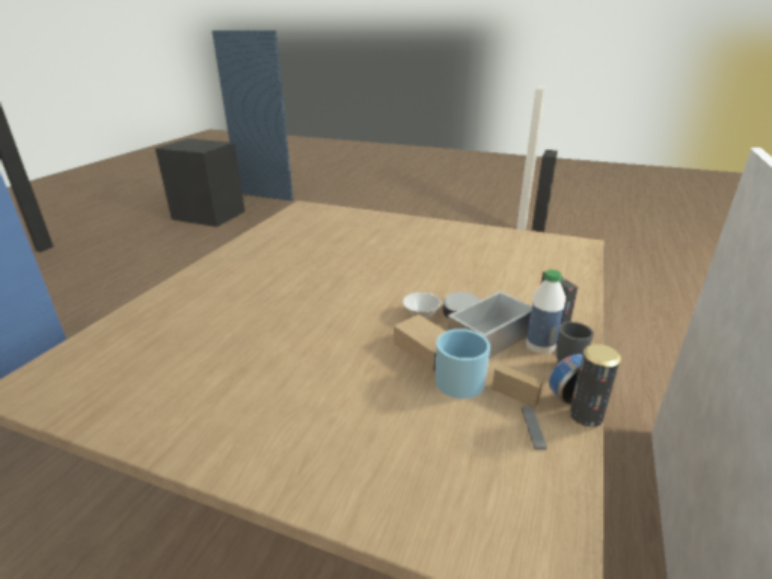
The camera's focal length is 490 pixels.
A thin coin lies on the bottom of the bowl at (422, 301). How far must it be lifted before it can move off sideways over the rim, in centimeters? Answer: 3.2 centimetres.
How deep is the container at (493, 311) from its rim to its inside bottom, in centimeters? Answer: 5.7 centimetres.
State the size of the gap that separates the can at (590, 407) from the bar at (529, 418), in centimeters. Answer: 5.8 centimetres.
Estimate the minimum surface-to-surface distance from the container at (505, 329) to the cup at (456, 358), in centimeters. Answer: 3.0 centimetres.
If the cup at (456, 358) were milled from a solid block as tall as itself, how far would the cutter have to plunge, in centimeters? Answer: 8.2 centimetres.
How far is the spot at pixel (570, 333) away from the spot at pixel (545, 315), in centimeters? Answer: 5.8 centimetres.
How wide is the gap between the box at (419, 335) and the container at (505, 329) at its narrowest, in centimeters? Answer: 2.4 centimetres.
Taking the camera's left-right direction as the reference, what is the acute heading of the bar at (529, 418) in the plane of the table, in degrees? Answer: 89°.
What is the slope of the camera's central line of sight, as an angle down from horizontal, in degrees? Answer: 29°.
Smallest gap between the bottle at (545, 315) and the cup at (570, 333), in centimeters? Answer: 2.2 centimetres.
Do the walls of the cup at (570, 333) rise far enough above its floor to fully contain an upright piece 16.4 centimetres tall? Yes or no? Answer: No.
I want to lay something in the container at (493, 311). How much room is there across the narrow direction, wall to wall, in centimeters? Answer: 8.4 centimetres.
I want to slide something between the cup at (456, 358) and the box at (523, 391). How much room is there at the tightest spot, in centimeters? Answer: 1.3 centimetres.
